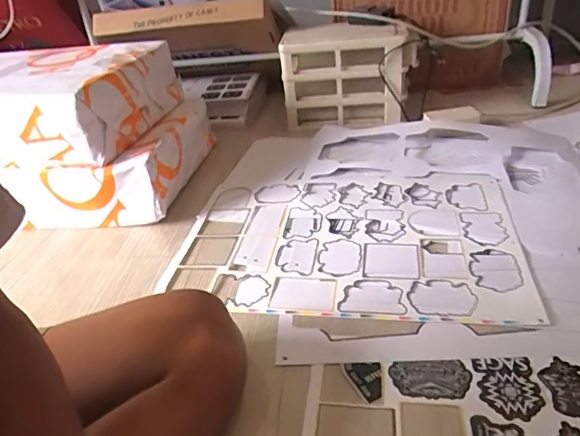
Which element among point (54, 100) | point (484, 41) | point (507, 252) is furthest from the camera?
point (484, 41)

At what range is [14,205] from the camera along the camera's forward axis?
0.311 metres

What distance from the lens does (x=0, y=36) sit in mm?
1121

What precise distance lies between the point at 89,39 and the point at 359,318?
102.0 cm

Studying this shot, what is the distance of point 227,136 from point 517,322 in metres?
0.747

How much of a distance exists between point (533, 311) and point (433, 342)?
119 millimetres

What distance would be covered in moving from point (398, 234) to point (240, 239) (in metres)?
0.235

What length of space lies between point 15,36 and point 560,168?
1237 mm

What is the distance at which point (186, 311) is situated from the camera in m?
0.449

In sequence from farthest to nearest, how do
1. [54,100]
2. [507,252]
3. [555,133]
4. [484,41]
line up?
[484,41]
[555,133]
[54,100]
[507,252]

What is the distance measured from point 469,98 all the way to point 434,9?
269 millimetres

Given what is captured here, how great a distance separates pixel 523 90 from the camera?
106.6 cm

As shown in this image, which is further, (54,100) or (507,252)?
(54,100)

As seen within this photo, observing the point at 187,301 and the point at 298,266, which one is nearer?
the point at 187,301

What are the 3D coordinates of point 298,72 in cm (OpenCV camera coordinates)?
(1.7, -30.1, 95.9)

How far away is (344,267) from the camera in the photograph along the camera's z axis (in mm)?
620

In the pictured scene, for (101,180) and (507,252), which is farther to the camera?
(101,180)

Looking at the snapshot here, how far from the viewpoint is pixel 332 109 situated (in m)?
1.004

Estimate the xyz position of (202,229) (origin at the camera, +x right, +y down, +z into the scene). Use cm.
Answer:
(-14.2, 1.9, 74.9)

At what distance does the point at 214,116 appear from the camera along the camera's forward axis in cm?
110.2

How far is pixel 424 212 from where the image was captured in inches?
27.47

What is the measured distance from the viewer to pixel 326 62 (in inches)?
38.45

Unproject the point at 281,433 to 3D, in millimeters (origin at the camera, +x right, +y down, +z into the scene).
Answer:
(-8, 205, 441)
